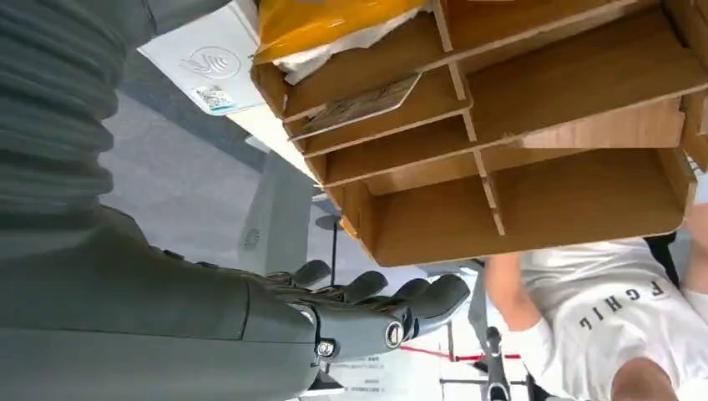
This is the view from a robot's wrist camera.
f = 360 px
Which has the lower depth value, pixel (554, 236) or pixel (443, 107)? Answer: pixel (443, 107)
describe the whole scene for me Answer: A dark robot arm and hand reach in from the left, next to a brown divided shelf unit with mostly empty compartments. A thin card sits in one compartment and an orange-yellow package is near the top. A person in a white shirt is on the right, and the view looks upside down, with a grey floor behind.
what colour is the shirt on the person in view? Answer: White with dark lettering
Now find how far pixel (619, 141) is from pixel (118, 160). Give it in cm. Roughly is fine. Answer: 221 centimeters
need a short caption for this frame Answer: Robot hand beside a brown compartment shelf
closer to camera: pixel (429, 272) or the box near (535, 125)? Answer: the box near (535, 125)
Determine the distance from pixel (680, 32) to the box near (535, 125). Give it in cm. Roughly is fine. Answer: 7 centimeters
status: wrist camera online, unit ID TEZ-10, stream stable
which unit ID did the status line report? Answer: The status line reported unit ID TEZ-10.
